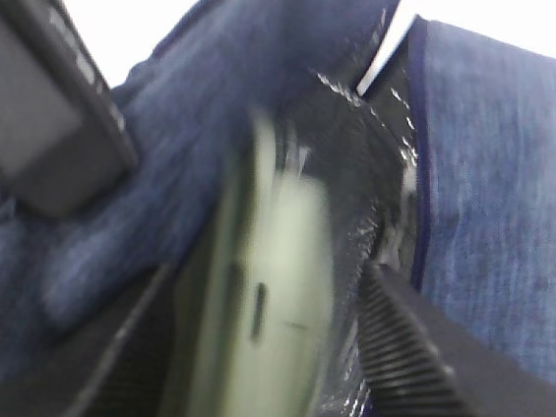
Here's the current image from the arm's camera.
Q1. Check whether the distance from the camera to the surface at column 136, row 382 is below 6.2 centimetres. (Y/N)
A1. N.

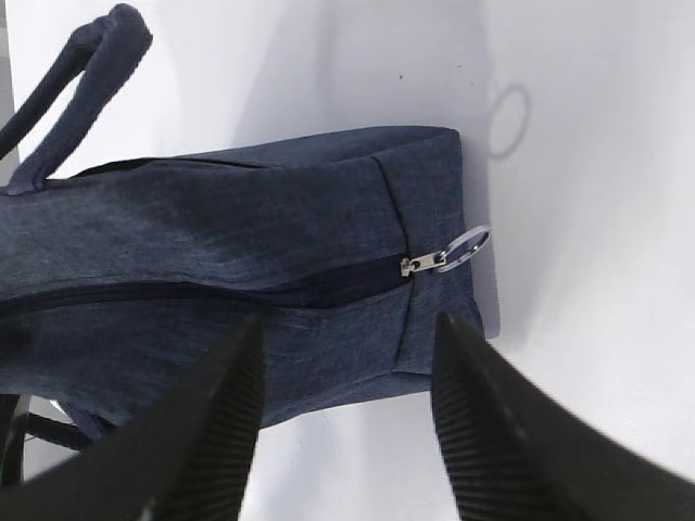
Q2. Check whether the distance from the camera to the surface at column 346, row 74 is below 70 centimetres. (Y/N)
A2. Y.

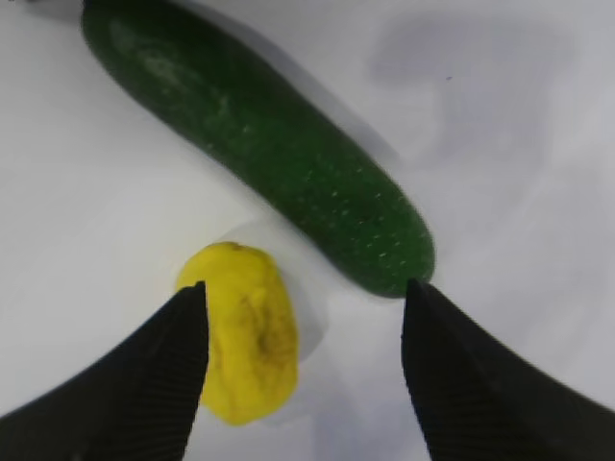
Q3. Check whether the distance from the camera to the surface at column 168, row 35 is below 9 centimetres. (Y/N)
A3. N.

